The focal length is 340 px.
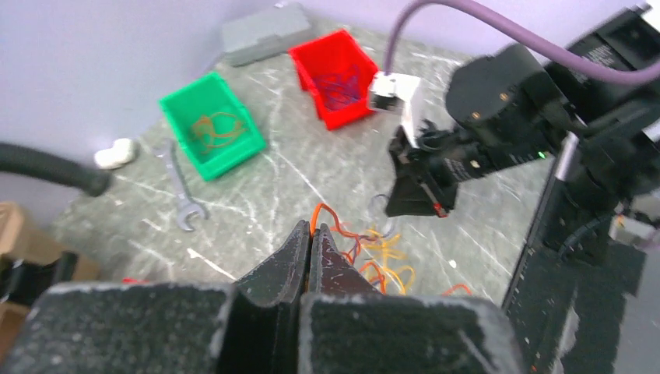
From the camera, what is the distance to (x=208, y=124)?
25.54 inches

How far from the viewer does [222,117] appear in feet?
2.177

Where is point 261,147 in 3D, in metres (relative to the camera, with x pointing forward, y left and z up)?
(0.580, 0.117, 0.072)

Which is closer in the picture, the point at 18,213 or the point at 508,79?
the point at 508,79

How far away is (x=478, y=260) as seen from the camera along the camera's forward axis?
45.9cm

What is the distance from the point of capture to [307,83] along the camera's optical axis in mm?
576

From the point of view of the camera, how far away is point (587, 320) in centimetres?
40.0

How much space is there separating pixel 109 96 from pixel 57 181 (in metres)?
0.175

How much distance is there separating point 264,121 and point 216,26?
0.279 metres

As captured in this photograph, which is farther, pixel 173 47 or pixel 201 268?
pixel 173 47

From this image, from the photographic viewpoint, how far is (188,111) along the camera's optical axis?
2.076ft

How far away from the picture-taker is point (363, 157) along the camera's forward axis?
1.891ft

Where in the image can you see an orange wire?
[314, 220]

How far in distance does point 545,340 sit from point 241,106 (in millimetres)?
545

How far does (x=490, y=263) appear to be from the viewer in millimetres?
455

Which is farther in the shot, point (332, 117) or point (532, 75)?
point (332, 117)

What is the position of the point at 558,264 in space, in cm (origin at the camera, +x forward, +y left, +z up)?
(44.0, -30.3, -10.0)

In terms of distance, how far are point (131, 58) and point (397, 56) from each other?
0.518m
